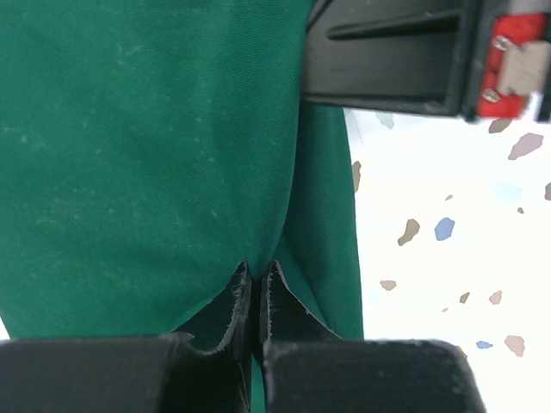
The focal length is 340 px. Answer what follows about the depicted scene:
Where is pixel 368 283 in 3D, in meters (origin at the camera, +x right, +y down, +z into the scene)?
(0.059, 0.050, 0.226)

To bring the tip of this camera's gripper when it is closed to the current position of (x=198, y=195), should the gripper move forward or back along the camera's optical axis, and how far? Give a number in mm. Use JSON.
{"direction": "forward", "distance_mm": 38}

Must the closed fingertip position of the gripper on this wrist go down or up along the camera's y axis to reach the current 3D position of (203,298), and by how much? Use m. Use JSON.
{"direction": "down", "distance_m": 0.029}

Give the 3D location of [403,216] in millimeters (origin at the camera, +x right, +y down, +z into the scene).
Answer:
(77, 4, 211)

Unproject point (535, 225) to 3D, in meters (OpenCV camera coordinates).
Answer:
(0.159, 0.010, 0.207)

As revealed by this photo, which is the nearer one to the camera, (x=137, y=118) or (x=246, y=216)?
(x=246, y=216)

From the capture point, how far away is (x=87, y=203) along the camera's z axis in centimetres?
19.7

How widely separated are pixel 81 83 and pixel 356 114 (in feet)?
0.50

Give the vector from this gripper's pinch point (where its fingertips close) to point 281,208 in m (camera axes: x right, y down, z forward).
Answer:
(0.008, -0.025, 0.007)

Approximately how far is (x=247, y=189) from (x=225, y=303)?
0.230 feet

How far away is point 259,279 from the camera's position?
124mm

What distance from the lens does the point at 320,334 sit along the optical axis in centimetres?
7.5

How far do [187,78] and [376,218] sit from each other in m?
0.14

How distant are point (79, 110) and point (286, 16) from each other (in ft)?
0.42

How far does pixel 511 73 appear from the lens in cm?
6.8

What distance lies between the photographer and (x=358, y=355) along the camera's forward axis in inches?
1.27

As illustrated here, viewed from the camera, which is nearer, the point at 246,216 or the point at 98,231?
the point at 246,216

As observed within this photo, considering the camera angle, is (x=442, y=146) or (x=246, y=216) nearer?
(x=246, y=216)

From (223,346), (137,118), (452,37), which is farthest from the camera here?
(137,118)

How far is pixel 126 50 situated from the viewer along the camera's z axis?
0.559 ft

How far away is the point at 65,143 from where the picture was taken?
19.1 centimetres

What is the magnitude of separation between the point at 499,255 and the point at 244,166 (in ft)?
0.57

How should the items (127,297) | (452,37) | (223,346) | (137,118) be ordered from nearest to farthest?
(223,346)
(452,37)
(137,118)
(127,297)

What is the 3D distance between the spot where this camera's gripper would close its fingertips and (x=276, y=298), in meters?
0.05

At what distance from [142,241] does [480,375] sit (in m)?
0.25

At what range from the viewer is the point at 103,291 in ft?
0.68

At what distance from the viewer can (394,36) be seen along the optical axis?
10.0cm
